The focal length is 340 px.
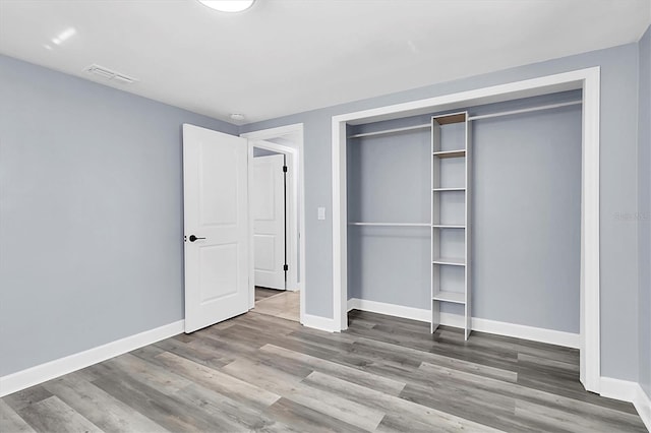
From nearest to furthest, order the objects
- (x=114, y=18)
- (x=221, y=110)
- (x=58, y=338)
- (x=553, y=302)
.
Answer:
(x=114, y=18) → (x=58, y=338) → (x=553, y=302) → (x=221, y=110)

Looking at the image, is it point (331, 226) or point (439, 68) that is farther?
point (331, 226)

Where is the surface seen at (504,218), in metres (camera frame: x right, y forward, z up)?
(1.78, 3.39, -0.02)

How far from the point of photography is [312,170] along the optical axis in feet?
12.4

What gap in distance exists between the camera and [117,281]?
10.2ft

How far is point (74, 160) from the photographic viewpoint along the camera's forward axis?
2.82m

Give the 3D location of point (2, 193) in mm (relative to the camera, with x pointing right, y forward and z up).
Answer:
(-2300, 2422, 163)

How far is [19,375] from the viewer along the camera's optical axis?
2.47 m

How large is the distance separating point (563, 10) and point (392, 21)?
968 mm

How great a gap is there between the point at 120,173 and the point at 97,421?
2.01m

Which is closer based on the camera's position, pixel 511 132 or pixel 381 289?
pixel 511 132

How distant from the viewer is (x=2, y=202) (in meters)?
2.42

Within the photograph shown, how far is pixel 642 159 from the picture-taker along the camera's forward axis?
2.20 meters

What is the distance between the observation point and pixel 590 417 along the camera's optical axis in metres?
2.09

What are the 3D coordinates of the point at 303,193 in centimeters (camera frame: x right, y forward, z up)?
(-25, 385, 26)

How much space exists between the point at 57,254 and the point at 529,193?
4.15 meters

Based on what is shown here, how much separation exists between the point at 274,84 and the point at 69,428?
9.31 feet

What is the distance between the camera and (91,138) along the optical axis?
2.92 meters

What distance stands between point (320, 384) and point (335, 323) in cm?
112

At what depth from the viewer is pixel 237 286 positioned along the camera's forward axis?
4.12 meters

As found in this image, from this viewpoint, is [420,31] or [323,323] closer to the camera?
[420,31]

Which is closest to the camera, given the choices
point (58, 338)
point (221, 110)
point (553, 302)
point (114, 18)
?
point (114, 18)

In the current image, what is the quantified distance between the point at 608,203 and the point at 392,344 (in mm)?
2066
